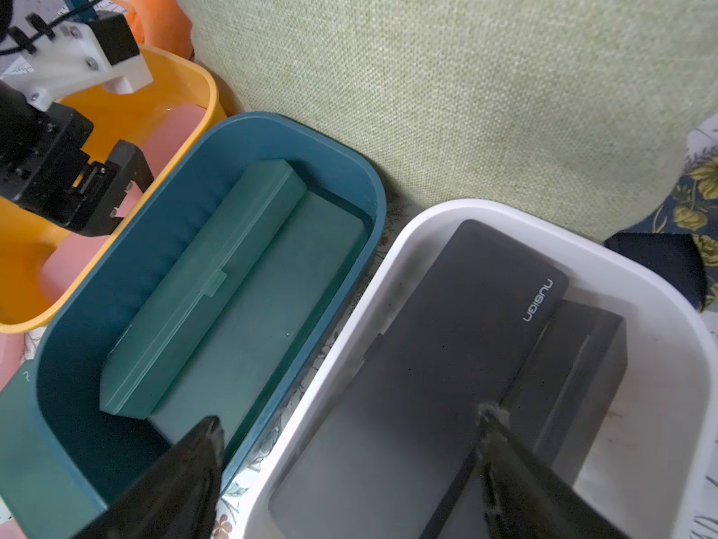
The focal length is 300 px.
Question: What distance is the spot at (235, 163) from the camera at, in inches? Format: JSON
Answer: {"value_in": 9.8}

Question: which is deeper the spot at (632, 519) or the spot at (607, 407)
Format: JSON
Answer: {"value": "spot at (607, 407)"}

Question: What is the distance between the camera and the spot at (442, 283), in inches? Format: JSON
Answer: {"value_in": 7.2}

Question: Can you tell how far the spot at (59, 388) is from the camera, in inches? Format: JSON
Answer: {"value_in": 7.6}

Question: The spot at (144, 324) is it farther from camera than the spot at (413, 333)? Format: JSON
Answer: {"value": true}

